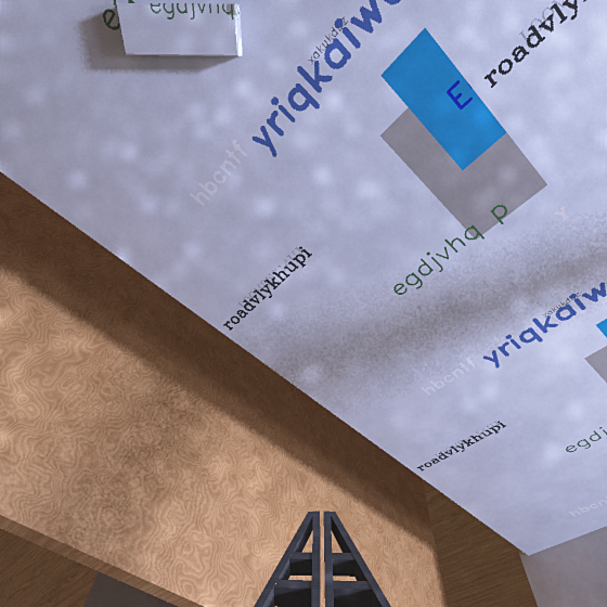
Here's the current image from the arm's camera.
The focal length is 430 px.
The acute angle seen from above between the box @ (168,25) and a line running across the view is 0°.
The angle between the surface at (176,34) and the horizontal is 0°.
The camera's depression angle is 57°.
